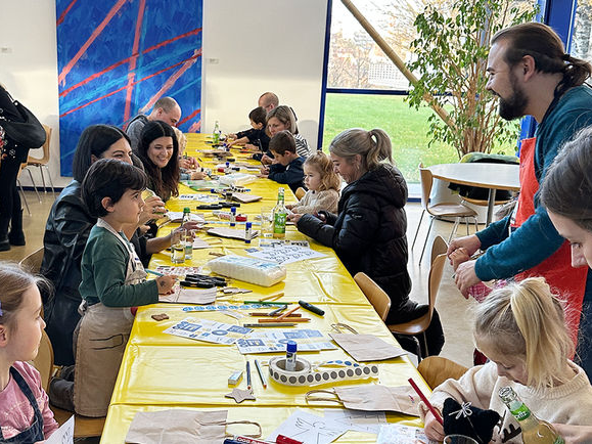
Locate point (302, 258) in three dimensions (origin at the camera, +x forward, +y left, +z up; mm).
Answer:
(3516, -32, -188)

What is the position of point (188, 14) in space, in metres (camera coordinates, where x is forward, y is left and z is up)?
(8.62, 1.36, 2.63)

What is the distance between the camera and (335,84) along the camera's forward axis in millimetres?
9161

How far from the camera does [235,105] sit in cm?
895

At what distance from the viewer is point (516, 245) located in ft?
7.84

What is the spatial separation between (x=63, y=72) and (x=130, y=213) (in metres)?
6.20

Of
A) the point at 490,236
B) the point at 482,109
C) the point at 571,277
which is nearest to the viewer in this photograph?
the point at 571,277

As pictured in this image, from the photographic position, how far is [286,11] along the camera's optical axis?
873 cm

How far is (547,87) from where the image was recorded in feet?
8.12

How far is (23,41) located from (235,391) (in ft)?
24.6

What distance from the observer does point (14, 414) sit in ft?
6.15

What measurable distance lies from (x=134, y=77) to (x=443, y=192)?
163 inches

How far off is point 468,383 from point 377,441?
0.38 m

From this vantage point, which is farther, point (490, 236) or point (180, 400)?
point (490, 236)

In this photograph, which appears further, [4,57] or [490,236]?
[4,57]

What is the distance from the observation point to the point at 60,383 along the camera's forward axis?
2696 millimetres

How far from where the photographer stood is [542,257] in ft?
7.80

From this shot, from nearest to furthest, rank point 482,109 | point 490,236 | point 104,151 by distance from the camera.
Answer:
point 490,236
point 104,151
point 482,109

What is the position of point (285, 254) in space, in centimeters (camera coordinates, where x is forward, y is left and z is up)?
(357, 5, -17)

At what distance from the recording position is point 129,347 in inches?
90.8

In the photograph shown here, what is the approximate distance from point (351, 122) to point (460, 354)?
5.61 metres

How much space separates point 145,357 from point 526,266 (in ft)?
4.45

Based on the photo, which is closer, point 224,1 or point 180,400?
point 180,400
